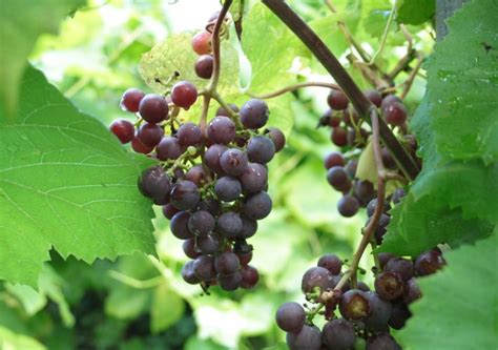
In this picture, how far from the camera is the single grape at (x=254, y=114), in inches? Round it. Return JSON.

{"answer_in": 25}

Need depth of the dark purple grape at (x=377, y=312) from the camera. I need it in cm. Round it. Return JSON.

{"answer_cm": 61}

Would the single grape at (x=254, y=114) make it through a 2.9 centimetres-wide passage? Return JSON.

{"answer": true}

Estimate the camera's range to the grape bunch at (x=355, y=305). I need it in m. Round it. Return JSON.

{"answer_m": 0.61}

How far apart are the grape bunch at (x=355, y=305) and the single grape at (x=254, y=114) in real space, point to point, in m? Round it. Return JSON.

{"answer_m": 0.11}

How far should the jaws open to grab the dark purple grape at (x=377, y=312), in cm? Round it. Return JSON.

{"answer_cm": 2}

